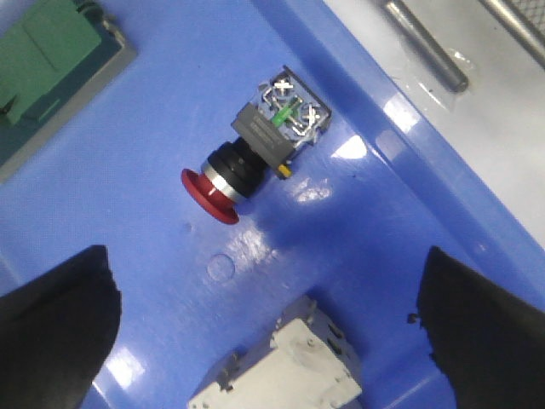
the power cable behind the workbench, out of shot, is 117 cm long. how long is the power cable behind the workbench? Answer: it's 117 cm long.
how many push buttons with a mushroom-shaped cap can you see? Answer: there's just one.
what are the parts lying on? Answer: they're lying on a smooth, shiny blue surface, like the bottom of a tray or bin.
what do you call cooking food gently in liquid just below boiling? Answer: simmering
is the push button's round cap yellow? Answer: no, it's red
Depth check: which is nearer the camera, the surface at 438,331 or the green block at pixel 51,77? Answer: The surface at 438,331.
